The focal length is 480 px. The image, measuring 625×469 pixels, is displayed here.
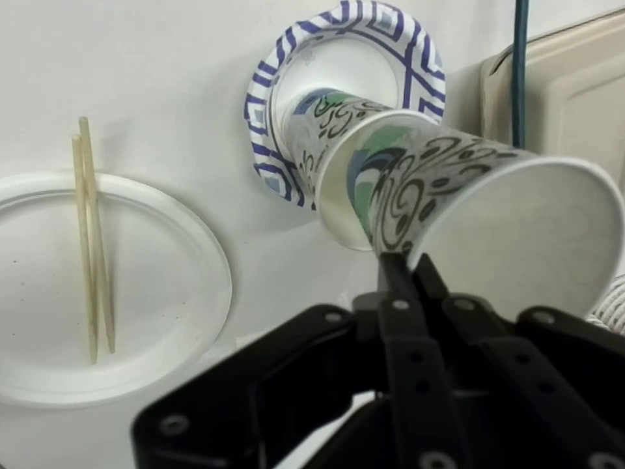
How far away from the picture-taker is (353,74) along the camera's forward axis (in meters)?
0.35

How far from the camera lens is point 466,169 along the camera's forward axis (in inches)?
6.49

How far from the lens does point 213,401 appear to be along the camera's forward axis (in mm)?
91

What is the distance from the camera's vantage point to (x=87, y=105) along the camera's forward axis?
1.007ft

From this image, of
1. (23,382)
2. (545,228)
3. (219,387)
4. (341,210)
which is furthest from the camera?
(23,382)

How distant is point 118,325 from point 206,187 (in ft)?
0.47

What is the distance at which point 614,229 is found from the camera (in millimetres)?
181

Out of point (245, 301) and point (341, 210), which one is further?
point (245, 301)

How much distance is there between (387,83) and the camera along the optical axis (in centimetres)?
36.2

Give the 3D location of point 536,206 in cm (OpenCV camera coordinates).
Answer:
(8.9, -1.1, 18.9)

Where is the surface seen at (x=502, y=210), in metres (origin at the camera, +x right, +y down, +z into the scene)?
(0.078, -0.010, 0.195)

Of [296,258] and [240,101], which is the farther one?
[296,258]

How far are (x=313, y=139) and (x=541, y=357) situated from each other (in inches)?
8.42

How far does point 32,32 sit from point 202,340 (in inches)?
10.33

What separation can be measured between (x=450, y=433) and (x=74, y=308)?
373 millimetres

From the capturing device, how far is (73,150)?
313 mm

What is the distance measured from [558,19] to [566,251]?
273 mm

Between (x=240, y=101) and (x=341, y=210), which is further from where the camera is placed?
(x=240, y=101)

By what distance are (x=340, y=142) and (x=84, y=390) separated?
325 mm

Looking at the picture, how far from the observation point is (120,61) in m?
0.30

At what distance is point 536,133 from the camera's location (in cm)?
35.2

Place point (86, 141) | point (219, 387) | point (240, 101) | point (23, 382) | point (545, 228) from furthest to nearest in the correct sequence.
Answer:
point (23, 382) → point (240, 101) → point (86, 141) → point (545, 228) → point (219, 387)

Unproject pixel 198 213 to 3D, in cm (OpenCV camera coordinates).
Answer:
(-8.9, -1.6, 37.3)
